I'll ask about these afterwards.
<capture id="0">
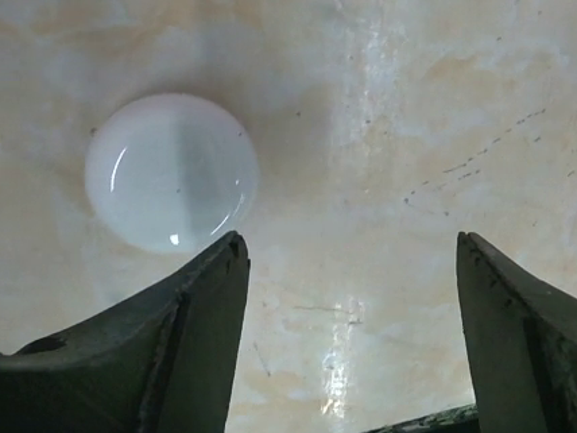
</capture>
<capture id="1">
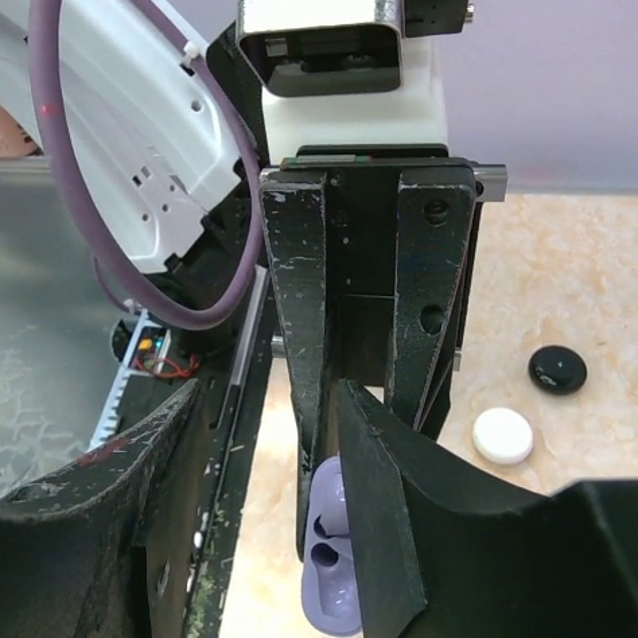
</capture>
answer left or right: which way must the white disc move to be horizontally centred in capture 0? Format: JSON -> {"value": "right"}
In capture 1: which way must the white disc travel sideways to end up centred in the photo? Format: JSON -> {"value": "left"}
